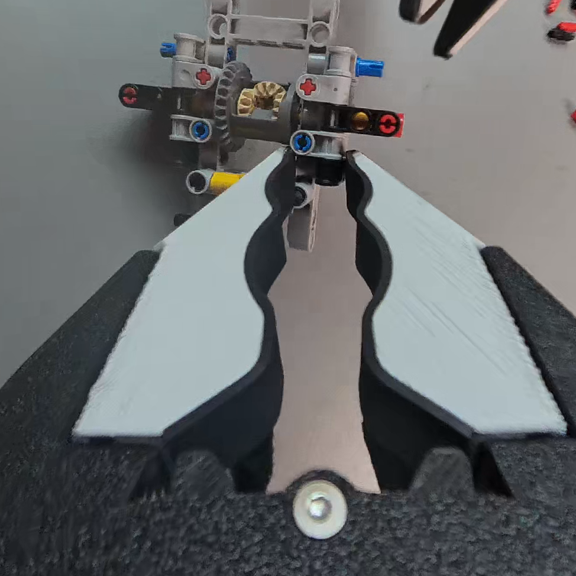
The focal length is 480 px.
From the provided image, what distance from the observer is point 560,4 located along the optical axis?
234 millimetres

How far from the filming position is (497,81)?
22.0 centimetres

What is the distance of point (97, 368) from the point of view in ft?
0.25

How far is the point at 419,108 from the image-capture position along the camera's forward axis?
0.671ft

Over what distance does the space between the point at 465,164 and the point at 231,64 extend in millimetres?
129

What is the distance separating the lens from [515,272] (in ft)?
0.29

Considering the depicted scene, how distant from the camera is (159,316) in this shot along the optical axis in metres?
0.08

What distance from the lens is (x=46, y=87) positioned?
0.15 meters

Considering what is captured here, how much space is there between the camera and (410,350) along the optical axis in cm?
7.6

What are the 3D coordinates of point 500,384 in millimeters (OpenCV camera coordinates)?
(31, 13, 71)

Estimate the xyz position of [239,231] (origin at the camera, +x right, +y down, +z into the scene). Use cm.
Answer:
(-1.0, -1.3, 10.0)

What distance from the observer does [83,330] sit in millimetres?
83

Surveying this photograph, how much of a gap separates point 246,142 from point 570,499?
0.499 feet

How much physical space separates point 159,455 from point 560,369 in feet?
0.19

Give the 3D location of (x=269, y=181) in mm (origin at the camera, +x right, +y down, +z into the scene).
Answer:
(-4, -27, 115)
